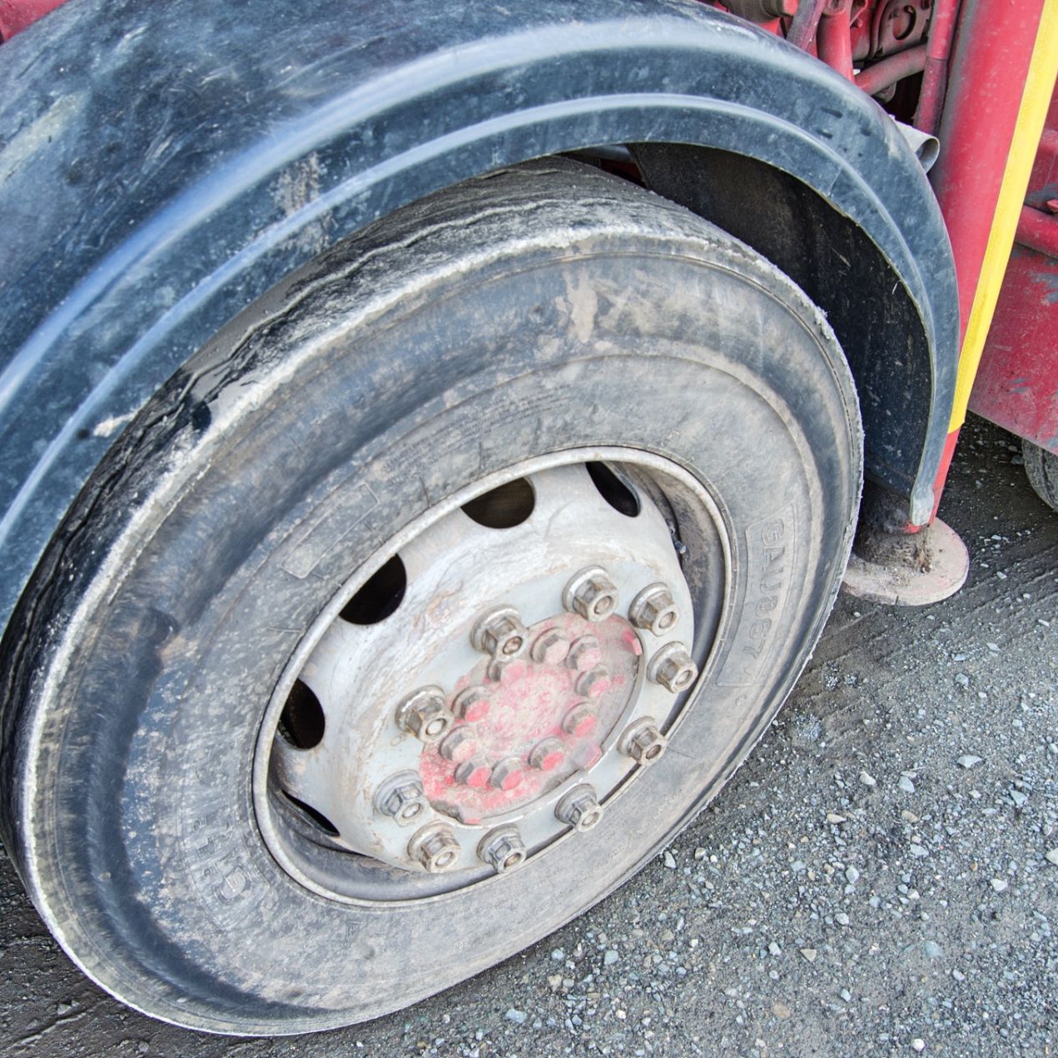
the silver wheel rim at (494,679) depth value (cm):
164
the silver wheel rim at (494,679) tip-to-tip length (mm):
588
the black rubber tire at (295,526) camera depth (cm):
140
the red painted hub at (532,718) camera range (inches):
68
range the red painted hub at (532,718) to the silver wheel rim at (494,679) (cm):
10
